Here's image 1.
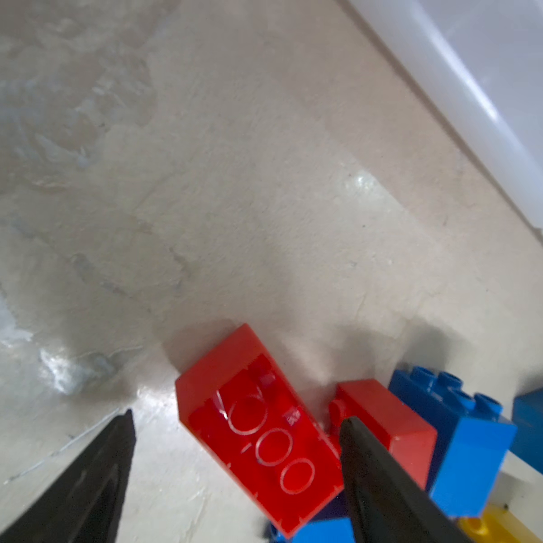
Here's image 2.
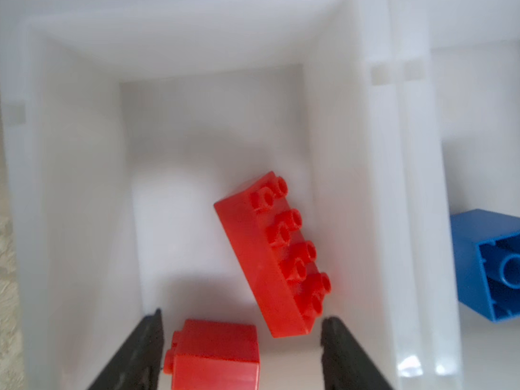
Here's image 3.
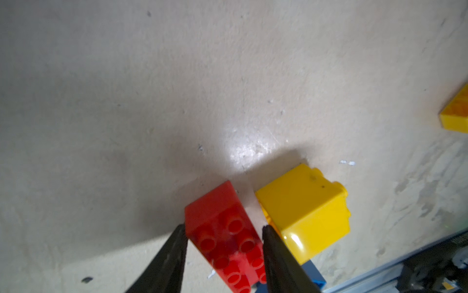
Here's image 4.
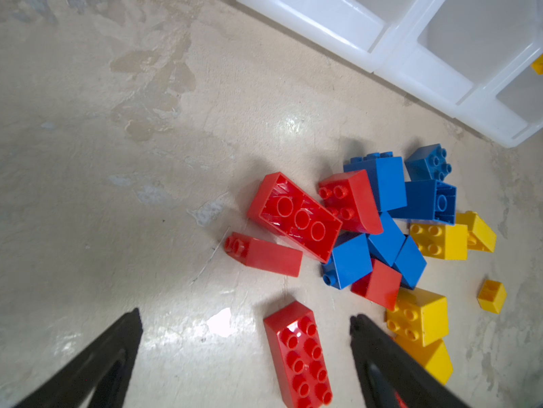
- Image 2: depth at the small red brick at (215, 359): 13.7 centimeters
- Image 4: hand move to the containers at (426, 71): Right: 15.0 centimeters, up: 9.1 centimeters, forward: 14.8 centimeters
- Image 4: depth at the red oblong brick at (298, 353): 15.7 centimeters
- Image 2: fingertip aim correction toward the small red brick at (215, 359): Left: 1.2 centimeters, down: 4.7 centimeters
